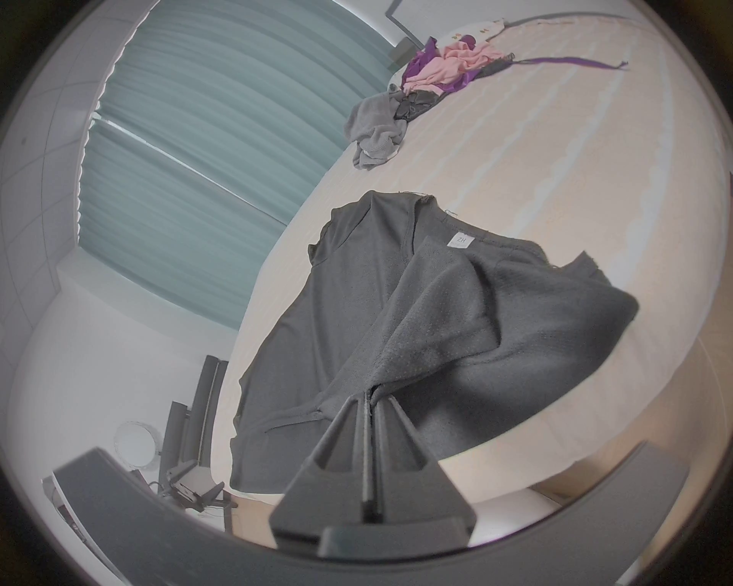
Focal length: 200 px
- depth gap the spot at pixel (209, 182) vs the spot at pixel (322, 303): 960 millimeters
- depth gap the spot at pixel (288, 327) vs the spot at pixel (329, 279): 56 millimeters
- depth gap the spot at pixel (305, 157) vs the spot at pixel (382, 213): 1059 millimeters
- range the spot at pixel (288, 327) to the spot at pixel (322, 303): 119 millimeters
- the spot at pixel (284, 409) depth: 238 millimeters
